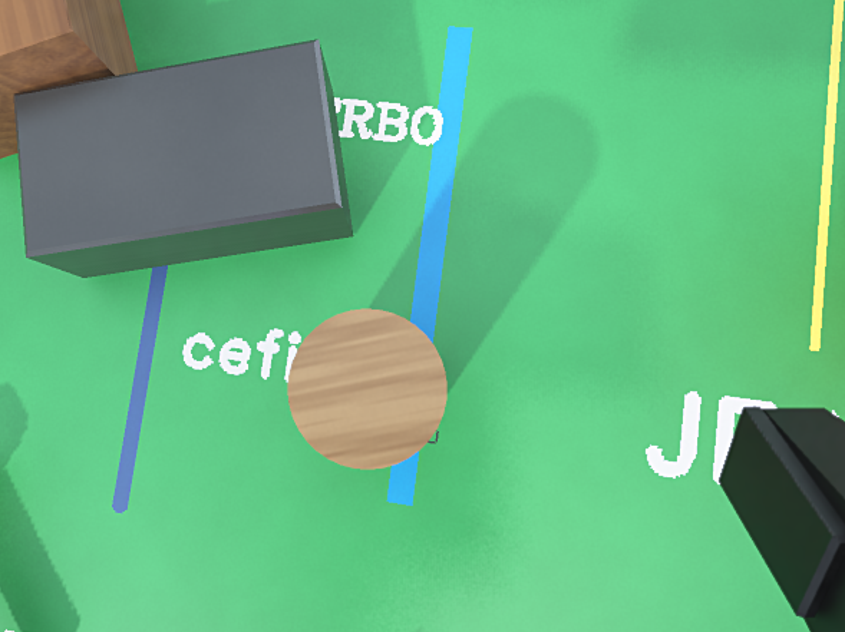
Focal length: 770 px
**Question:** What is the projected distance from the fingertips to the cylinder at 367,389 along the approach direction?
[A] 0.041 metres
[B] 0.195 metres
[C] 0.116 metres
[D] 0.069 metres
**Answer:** [A]

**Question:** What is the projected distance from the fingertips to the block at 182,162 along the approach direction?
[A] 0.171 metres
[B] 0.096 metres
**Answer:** [B]

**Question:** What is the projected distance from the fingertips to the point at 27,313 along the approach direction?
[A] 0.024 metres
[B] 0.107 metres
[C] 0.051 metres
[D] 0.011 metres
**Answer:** [B]

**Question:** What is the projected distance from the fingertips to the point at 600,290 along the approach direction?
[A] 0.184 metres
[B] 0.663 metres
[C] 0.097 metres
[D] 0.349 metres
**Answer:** [C]

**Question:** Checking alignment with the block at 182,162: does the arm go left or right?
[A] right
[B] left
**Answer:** [B]

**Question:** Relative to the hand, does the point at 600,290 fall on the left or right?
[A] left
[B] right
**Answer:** [B]

